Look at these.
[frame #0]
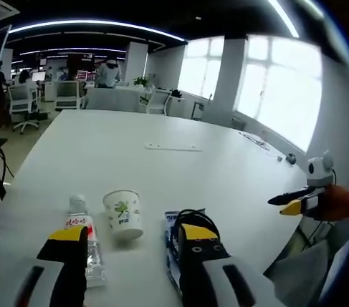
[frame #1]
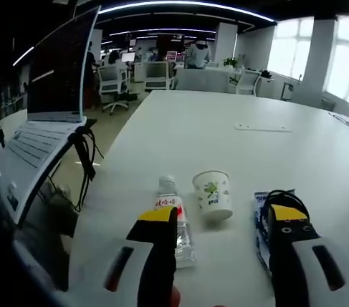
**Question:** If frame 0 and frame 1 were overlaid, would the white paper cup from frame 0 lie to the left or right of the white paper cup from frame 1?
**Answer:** left

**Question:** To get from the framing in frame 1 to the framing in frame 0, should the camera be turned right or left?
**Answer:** right

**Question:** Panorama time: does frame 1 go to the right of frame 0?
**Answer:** no

